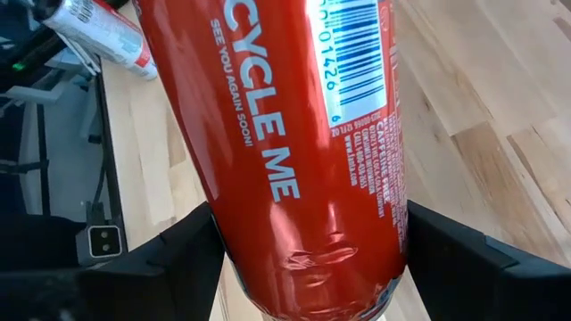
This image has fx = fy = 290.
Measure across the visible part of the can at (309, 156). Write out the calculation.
True size ≈ 5.6 cm
Edge pixels: (195, 163), (402, 151)
Apparent size = √((402 - 195)² + (163 - 151)²) = 207 px
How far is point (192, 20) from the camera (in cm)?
5.9
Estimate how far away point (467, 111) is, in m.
0.30
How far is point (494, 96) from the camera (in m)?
0.29
